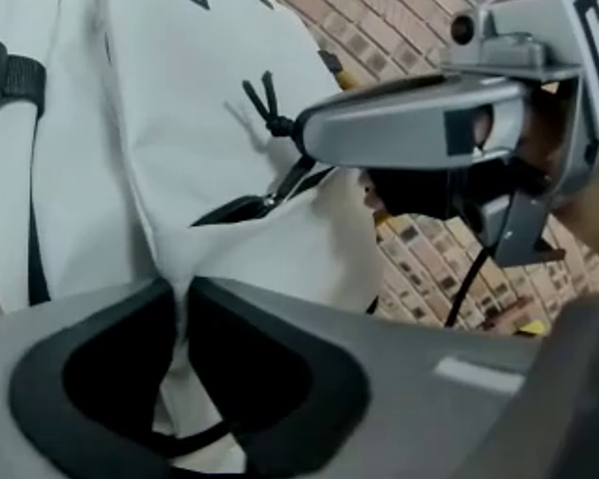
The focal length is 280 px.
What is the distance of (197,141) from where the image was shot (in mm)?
119

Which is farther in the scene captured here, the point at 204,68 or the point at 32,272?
the point at 204,68

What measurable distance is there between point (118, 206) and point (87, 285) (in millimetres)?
37

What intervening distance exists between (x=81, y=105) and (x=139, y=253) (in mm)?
69

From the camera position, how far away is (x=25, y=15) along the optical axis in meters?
0.059

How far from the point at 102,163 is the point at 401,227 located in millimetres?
866

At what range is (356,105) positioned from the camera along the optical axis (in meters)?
0.118

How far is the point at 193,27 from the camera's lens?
119mm

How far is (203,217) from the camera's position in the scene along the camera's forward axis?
0.383ft

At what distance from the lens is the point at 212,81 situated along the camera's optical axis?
127 mm

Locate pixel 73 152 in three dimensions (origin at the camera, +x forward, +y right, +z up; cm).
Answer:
(8.0, -8.3, 2.9)

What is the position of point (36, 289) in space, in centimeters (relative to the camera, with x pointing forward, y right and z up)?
(8.4, -9.9, -2.9)

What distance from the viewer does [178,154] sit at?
11.1cm

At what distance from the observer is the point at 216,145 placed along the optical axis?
12.7 cm

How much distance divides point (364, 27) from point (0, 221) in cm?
80.2

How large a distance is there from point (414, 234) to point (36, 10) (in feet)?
3.082

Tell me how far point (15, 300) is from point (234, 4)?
0.238 metres

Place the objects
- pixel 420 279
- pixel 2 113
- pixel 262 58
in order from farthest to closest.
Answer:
pixel 420 279 > pixel 262 58 > pixel 2 113

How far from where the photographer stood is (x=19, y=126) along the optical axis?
0.207 ft

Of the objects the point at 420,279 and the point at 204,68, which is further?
the point at 420,279

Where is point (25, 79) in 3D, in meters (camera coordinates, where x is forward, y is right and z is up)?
(0.061, -0.102, 0.057)

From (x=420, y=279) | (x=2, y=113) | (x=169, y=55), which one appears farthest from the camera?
(x=420, y=279)
